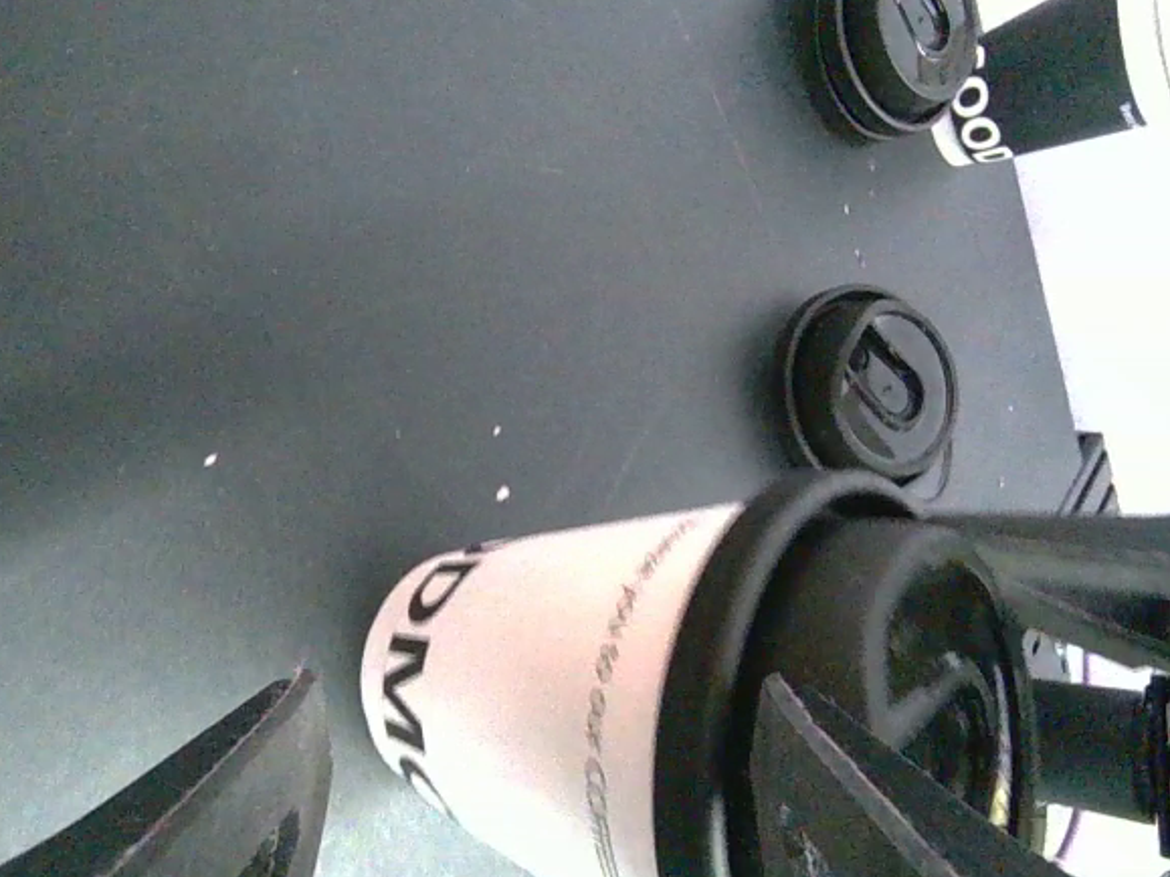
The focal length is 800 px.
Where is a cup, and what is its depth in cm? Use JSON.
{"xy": [1086, 67], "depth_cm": 38.2}
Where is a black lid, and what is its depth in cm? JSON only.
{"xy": [869, 376], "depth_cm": 31.1}
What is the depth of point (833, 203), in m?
0.36
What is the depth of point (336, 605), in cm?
18.6
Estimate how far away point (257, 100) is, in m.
0.18
